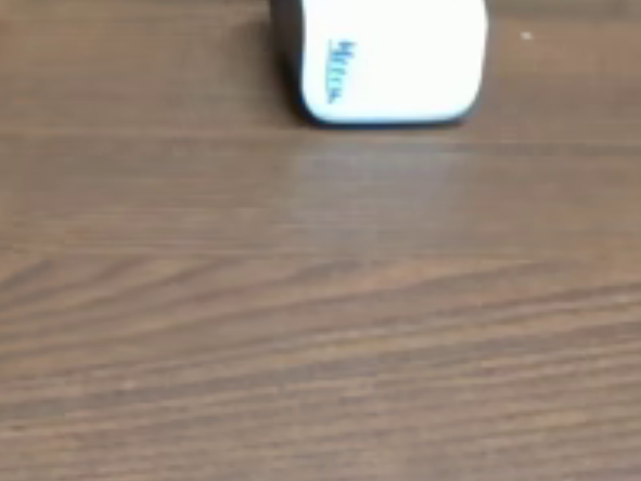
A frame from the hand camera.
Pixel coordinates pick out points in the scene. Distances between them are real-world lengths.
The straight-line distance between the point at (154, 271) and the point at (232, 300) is 0.033 meters.
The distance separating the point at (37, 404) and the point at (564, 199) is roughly 0.250 meters.
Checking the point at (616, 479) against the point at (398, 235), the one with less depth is the point at (616, 479).
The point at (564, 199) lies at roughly 0.474 meters from the camera.
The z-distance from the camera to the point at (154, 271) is 0.400 meters.
